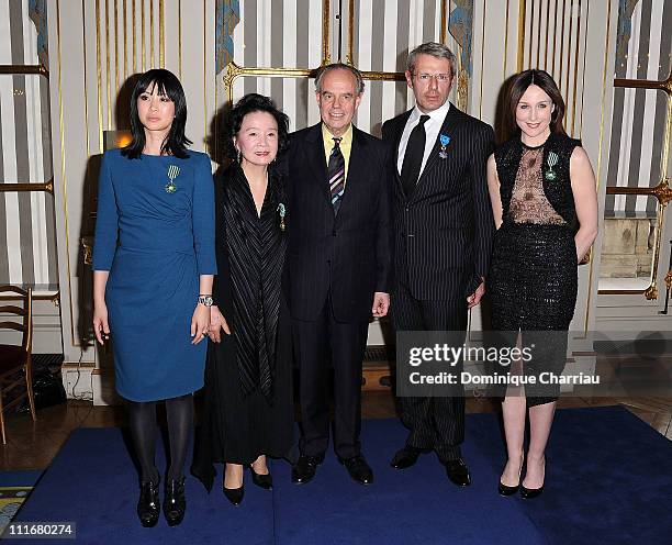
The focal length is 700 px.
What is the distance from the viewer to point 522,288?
109 inches

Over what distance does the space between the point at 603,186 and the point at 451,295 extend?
2.23 metres

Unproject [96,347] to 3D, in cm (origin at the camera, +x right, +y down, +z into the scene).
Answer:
(-148, 47, 430)

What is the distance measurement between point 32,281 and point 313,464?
9.70 feet

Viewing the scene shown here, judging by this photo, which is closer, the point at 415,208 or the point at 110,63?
the point at 415,208

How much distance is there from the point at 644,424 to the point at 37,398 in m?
3.50

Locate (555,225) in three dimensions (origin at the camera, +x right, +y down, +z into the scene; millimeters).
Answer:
(851, -181, 2705)

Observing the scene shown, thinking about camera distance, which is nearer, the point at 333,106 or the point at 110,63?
the point at 333,106

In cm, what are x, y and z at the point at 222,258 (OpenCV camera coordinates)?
(-43, -5, 262)

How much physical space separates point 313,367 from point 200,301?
2.03 feet

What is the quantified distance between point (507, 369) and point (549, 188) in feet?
2.55

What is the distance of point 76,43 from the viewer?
408 centimetres

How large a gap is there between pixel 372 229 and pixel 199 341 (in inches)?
33.2

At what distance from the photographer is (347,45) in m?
4.60

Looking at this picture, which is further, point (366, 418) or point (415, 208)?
point (366, 418)

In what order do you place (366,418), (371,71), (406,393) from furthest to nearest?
(371,71)
(366,418)
(406,393)

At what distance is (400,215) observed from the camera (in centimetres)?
295

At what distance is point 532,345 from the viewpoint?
2.78 metres

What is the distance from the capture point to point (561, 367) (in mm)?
2822

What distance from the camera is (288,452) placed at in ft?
9.42

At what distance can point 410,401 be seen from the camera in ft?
10.4

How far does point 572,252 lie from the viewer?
2734 mm

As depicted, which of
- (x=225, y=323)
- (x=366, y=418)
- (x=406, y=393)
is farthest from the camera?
(x=366, y=418)
